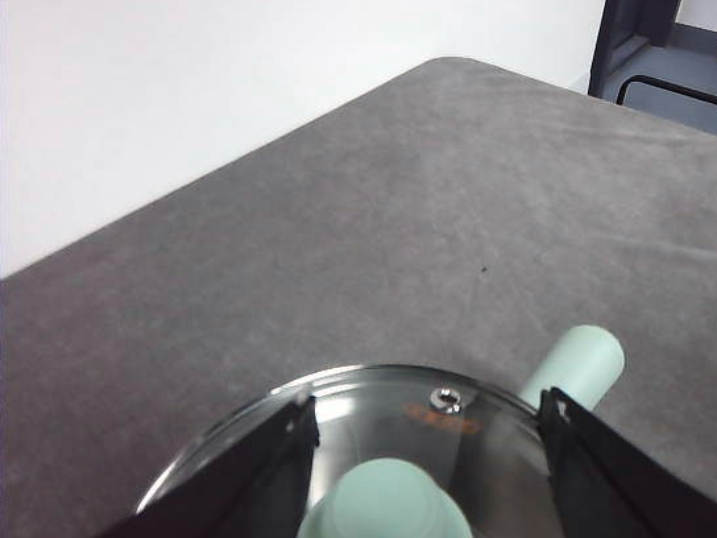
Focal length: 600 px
the green knob located at (381, 529) offset left or right (centimeters; count right as positive)	-1.3
gripper advance to level with the green knob located at (381, 529) (centimeters)	0.9
